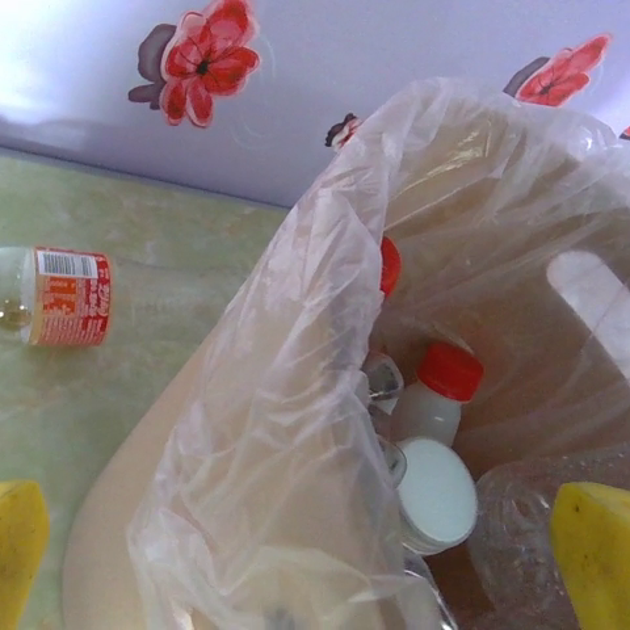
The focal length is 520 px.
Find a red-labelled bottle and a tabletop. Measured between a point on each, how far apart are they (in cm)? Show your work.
Red-labelled bottle: at (17, 298), depth ~ 30.8 cm
Tabletop: at (3, 421), depth ~ 31.0 cm
Offset in the image plane ~ 7.5 cm
Depth offset = 31.0 - 30.8 = 0.2 cm
Distance = sqrt(offset in the image plane**2 + depth offset**2) = sqrt(7.5**2 + 0.2**2) = 7.5 cm
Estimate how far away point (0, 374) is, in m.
0.32
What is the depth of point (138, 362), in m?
0.38
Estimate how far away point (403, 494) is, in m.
0.17
